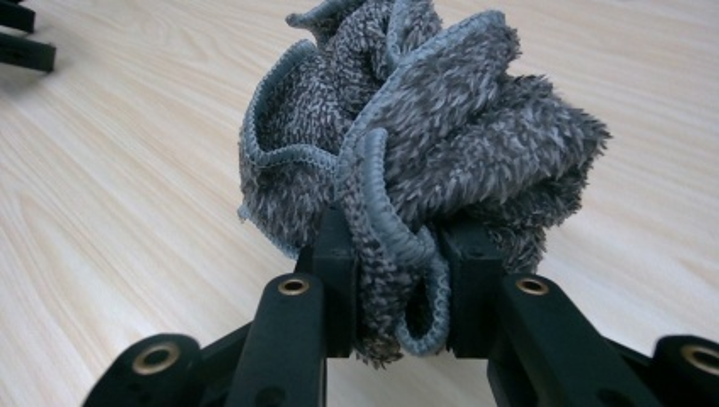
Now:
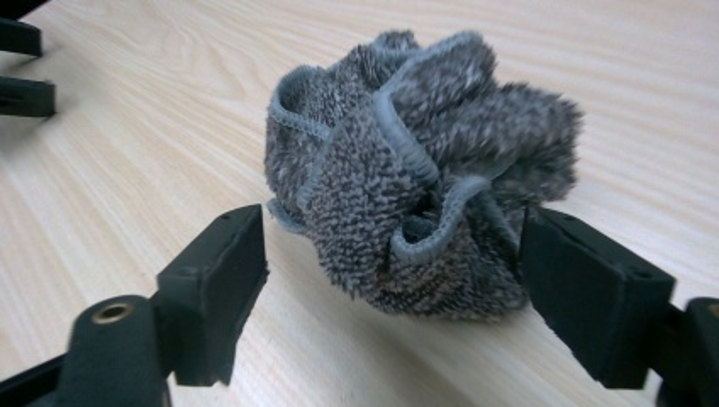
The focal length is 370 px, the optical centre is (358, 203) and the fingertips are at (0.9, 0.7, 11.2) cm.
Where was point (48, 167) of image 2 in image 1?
[53, 104]
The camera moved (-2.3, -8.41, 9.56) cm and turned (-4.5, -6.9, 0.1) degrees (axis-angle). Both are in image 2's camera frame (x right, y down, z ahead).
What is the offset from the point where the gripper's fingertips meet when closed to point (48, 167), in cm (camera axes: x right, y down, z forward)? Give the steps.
In image 1: (53, 104)
Lens distortion: small
Corrected for the turn = (53, 104) rotated by (4.5, 6.9, -0.1) degrees = (115, 83)
Disparity in y = 83 − 167 = -84 px
Pixels from centre = 83 − 203 = -120 px
Depth = (focal length × move down − pixels from centre × move ahead) ÷ disparity = (370 × (-8.41) − (-120) × 9.56) ÷ (-84) = (-3111.7 − (-1147.2)) ÷ (-84) = -1964.5 ÷ (-84) = 23.4 cm
Right of the camera ≈ -19.9 cm
Down from the camera ≈ -2.3 cm
From the fingertips = (right, down, depth) − fingertips = (-19.9, -2.3, 23.4) − (0.9, 0.7, 11.2) = (-20.8, -3.0, 12.2) cm
Between the fingers? no
